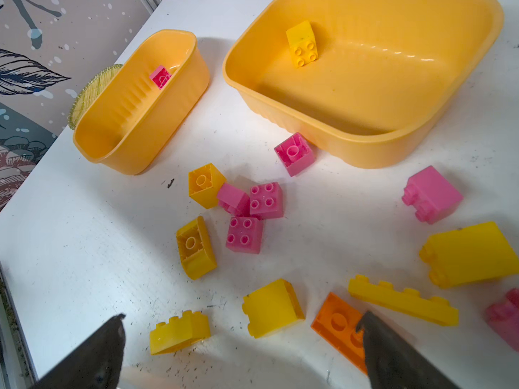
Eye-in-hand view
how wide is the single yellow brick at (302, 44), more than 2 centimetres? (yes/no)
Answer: yes
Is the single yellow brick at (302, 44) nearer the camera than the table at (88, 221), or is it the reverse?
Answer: the single yellow brick
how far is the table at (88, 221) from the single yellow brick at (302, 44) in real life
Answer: approx. 41.4 centimetres
